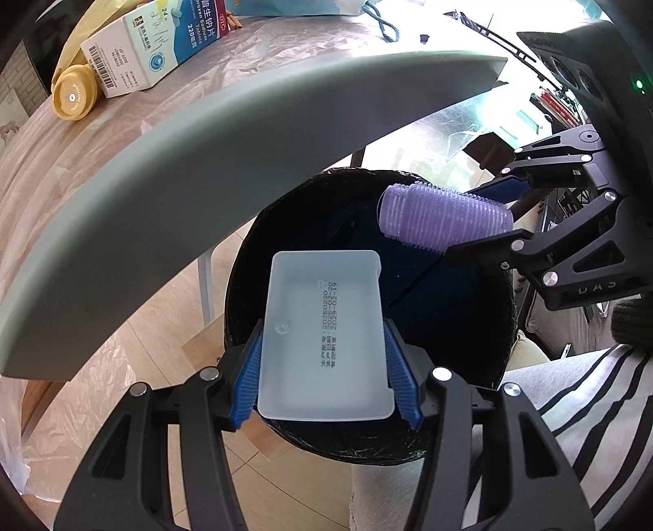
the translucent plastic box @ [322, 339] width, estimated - 4.9 cm.
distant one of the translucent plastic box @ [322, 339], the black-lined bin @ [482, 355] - The black-lined bin.
